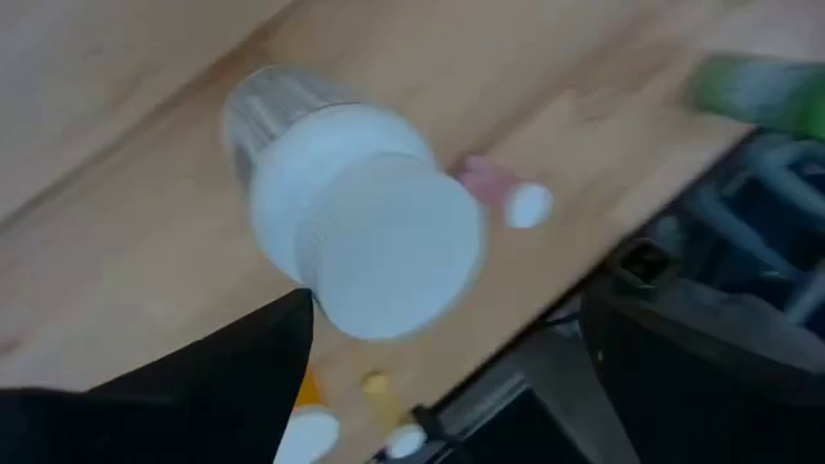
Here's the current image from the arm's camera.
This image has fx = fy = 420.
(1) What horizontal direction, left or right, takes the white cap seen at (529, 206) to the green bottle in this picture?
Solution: right
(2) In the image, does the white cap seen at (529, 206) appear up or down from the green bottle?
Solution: down
